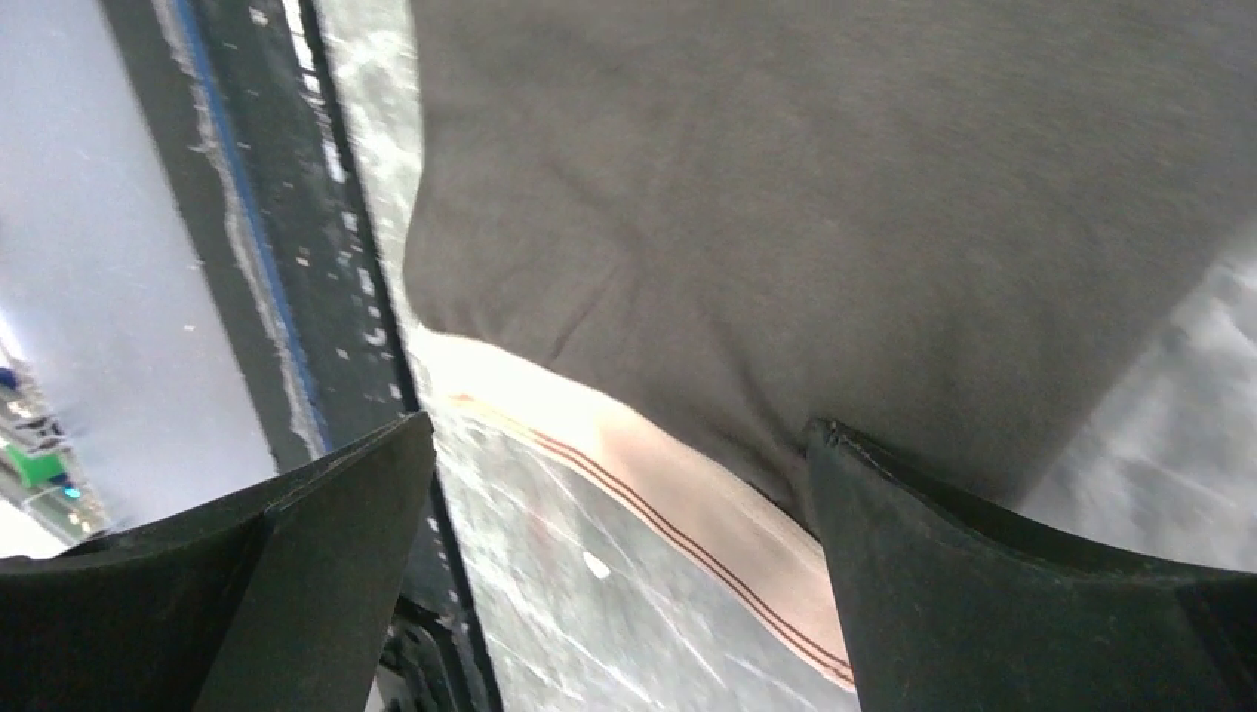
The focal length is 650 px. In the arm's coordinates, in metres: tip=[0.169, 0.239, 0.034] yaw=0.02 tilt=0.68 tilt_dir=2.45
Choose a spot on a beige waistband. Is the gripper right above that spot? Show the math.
Beige waistband: pixel (704, 511)
Going straight down, the gripper lands at: (664, 393)
Gap right in the image: about 0.011 m
Gap up in the image: about -0.035 m
Image right, in the arm's axes = (cos(yaw), sin(yaw)) = (cos(0.02), sin(0.02)) = (1.000, 0.020)
Image up, in the arm's axes = (-sin(yaw), cos(yaw)) = (-0.020, 1.000)
Move = gap right * image right + gap up * image up = 0.011 * (1.000, 0.020) + (-0.035) * (-0.020, 1.000) = (0.012, -0.035) m
New position = tip + move = (0.169, 0.239) + (0.012, -0.035) = (0.181, 0.204) m
Length of the move = sqrt(0.012^2 + (-0.035)^2) = 0.037 m
Lined up (within 0.02 m)? 0.037 >= 0.02, so no
